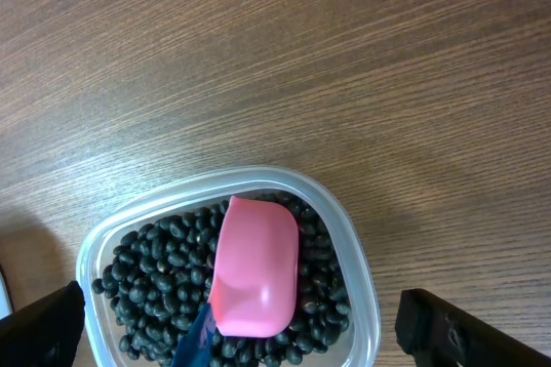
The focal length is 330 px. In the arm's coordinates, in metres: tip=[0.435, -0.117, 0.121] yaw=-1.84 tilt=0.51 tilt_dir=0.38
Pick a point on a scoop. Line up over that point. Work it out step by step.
Scoop: at (251, 267)
Spot straight below the gripper: (295, 245)
Gap right in the picture ~ -0.018 m
Gap up in the picture ~ -0.007 m
Picture right, in the arm's axes = (cos(yaw), sin(yaw)) = (cos(-1.84), sin(-1.84)) = (-0.266, -0.964)
Picture up, in the arm's axes = (-sin(yaw), cos(yaw)) = (0.964, -0.266)
Move = gap right * picture right + gap up * picture up = -0.018 * (-0.266, -0.964) + (-0.007) * (0.964, -0.266) = (-0.002, 0.019) m
New position = tip + move = (0.435, -0.117) + (-0.002, 0.019) = (0.433, -0.098) m
Distance to move = sqrt((-0.002)**2 + 0.019**2) = 0.019 m
Lined up before moving (within 0.02 m)? 0.019 < 0.02, so yes
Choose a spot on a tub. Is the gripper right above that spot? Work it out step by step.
Tub: at (352, 255)
Spot straight below the gripper: (295, 245)
Gap right in the picture ~ 0.028 m
Gap up in the picture ~ 0.001 m
Picture right, in the arm's axes = (cos(yaw), sin(yaw)) = (cos(-1.84), sin(-1.84)) = (-0.266, -0.964)
Picture up, in the arm's axes = (-sin(yaw), cos(yaw)) = (0.964, -0.266)
Move = gap right * picture right + gap up * picture up = 0.028 * (-0.266, -0.964) + 0.001 * (0.964, -0.266) = (-0.006, -0.027) m
New position = tip + move = (0.435, -0.117) + (-0.006, -0.027) = (0.429, -0.144) m
Distance to move = sqrt((-0.006)**2 + (-0.027)**2) = 0.028 m
Lined up (within 0.02 m)? 0.028 >= 0.02, so no
